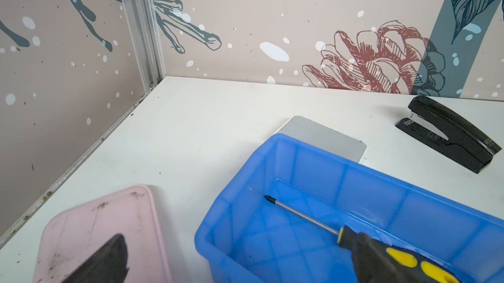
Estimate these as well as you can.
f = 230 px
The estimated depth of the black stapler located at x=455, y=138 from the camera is 28.0cm.
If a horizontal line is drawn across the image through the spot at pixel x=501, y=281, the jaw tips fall above it.
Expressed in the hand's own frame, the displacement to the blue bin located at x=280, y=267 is 3.6cm right, 10.3cm down and 5.2cm forward.
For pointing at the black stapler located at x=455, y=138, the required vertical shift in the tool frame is down.
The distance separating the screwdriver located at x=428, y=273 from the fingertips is 15.3cm.
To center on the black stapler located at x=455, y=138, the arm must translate right.
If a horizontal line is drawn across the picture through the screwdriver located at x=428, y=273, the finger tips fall above it.
